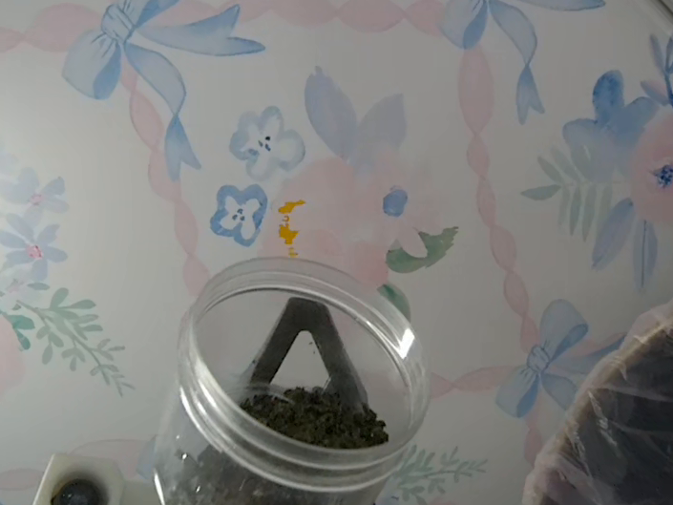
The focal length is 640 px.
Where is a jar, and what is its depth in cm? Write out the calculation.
Position in the image: (241, 476)
Edge pixels: (177, 351), (386, 485)
Apparent size = sqrt((386 - 177)^2 + (485 - 351)^2) = 248 px
True size: about 7.5 cm
Distance from the camera = focal length * true size / apparent size = 640 * 7.5 / 248 = 19.4 cm
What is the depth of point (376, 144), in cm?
68.7
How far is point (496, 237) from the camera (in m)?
0.729
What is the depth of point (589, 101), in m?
0.729
